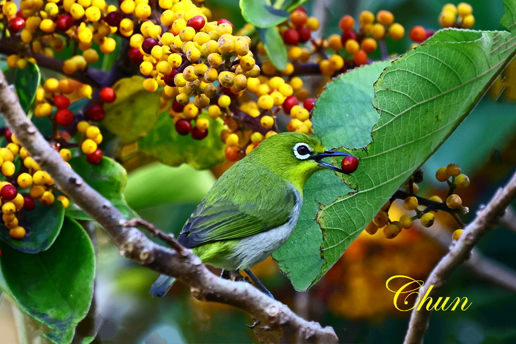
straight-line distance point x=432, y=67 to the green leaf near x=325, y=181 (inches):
3
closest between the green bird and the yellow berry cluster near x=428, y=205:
yellow berry cluster
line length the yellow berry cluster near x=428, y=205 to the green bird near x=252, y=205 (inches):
3
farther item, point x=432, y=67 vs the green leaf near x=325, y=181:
green leaf near x=325, y=181
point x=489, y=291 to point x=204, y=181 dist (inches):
6
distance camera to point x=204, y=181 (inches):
18
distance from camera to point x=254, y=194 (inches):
15
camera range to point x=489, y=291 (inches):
18
